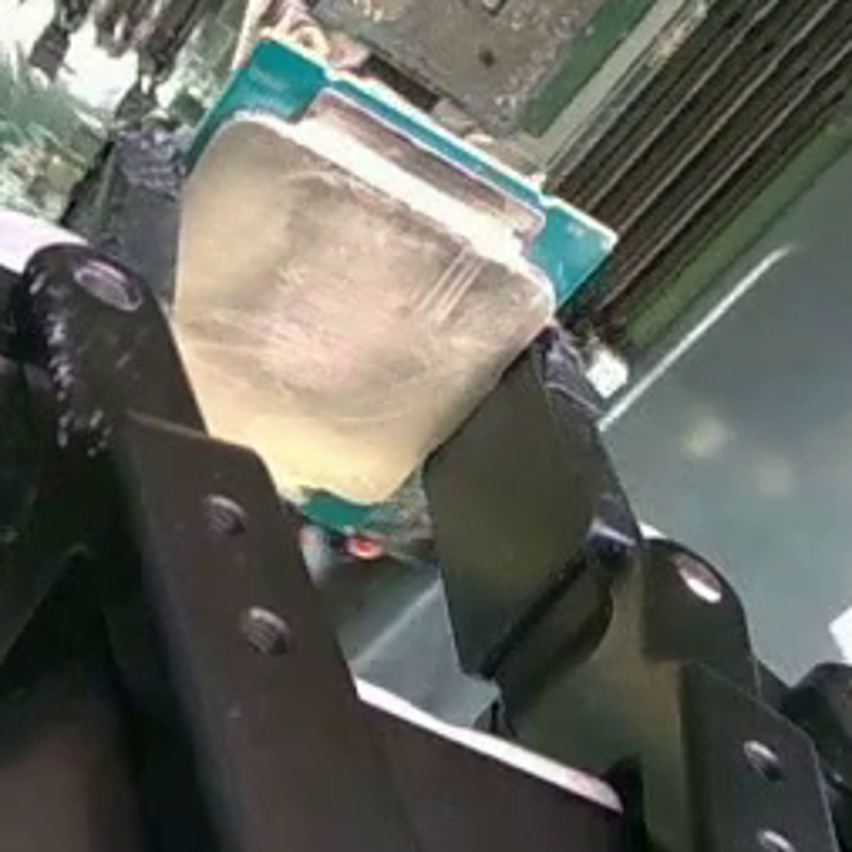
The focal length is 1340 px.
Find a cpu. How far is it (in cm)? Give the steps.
Location: (358, 298)
Endpoints: (178, 190), (486, 390)
Span in the image = sqrt((486 - 178)^2 + (390 - 190)^2) = 367 px
Physical span ≈ 4.2 cm
Depth = focal length * physical span / span in the image = 1340 * 4.2 / 367 = 15.3 cm
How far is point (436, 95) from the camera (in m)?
0.28
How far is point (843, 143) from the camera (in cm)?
29.1
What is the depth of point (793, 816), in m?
0.09
